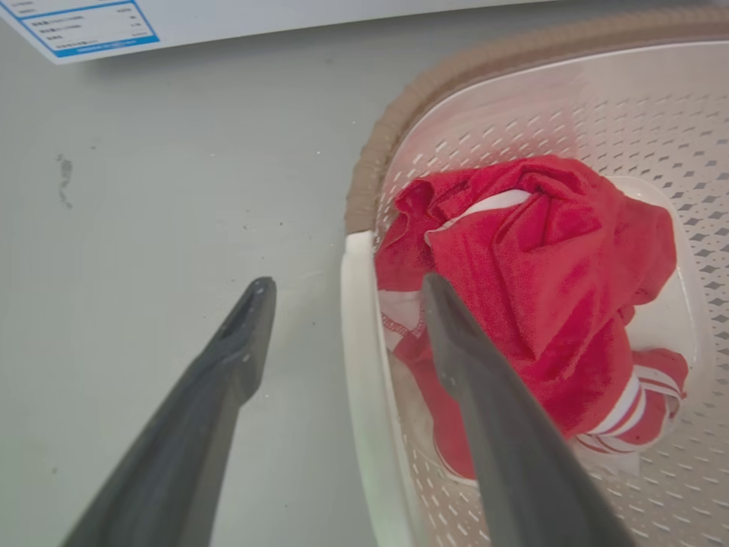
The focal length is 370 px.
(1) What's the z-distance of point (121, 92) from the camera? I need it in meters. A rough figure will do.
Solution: Roughly 0.28 meters from the viewpoint.
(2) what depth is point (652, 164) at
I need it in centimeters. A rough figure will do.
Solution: About 25 centimeters.
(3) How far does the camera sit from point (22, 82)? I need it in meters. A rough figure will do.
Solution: Maybe 0.28 meters.
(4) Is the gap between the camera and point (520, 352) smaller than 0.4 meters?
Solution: Yes.
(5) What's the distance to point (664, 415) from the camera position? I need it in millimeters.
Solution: 214 millimeters.
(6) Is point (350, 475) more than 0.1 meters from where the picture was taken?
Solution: Yes.
